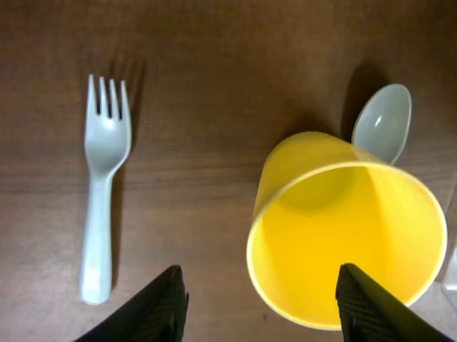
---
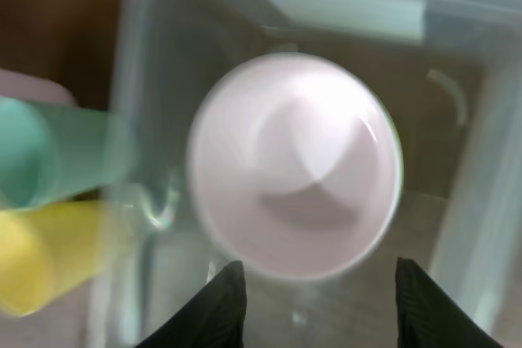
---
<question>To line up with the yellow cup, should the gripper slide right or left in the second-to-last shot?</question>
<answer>right</answer>
